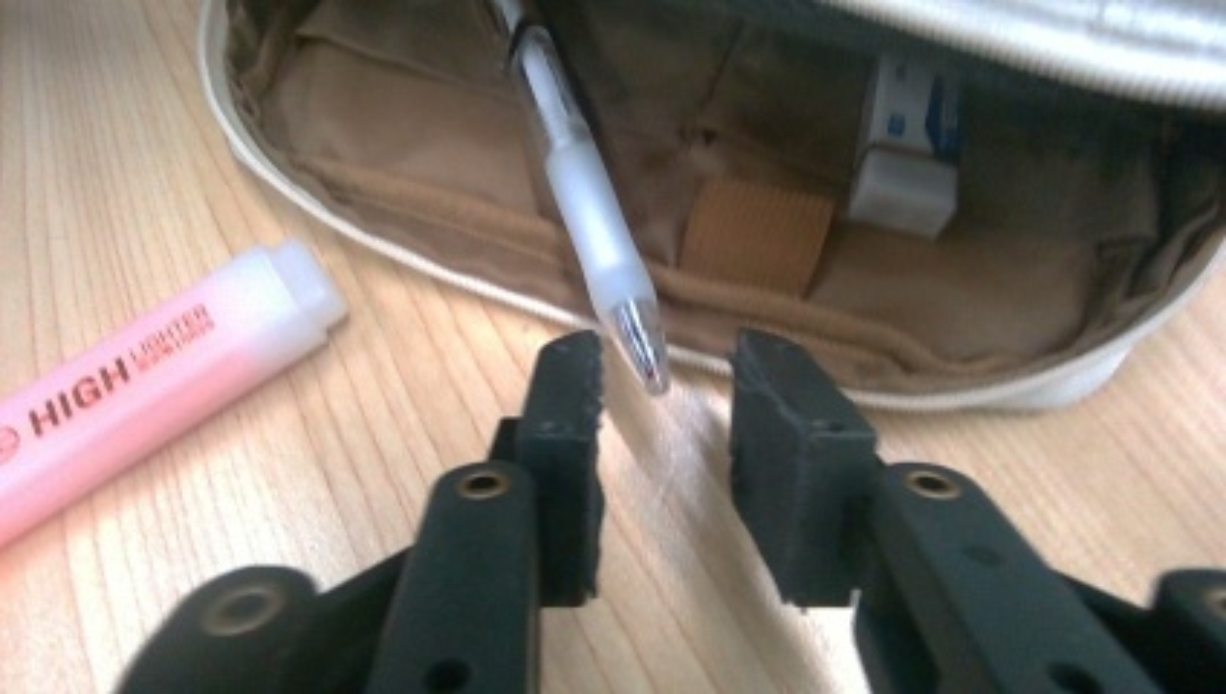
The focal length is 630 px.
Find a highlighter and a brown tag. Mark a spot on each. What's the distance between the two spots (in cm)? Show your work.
Highlighter: pixel (134, 391), depth ~ 11.9 cm
Brown tag: pixel (759, 224), depth ~ 12.3 cm
Difference in the image plane ~ 12.4 cm
Depth difference = 12.3 - 11.9 = 0.4 cm
Total distance = sqrt(difference in the image plane**2 + depth difference**2) = sqrt(12.4**2 + 0.4**2) = 12.4 cm
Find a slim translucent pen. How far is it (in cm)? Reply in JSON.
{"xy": [620, 287], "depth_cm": 9.7}
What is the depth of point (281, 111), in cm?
15.6
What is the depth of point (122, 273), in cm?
14.7
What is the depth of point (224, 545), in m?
0.12
